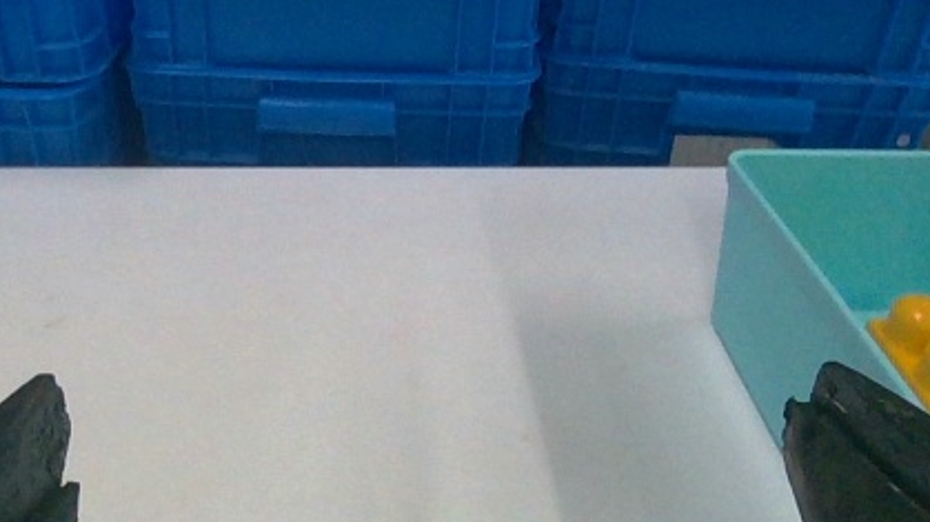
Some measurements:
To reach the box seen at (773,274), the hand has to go right.
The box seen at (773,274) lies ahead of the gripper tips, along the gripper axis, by 256 millimeters.
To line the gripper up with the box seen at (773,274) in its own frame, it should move 181 millimeters to the right and 174 millimeters down.
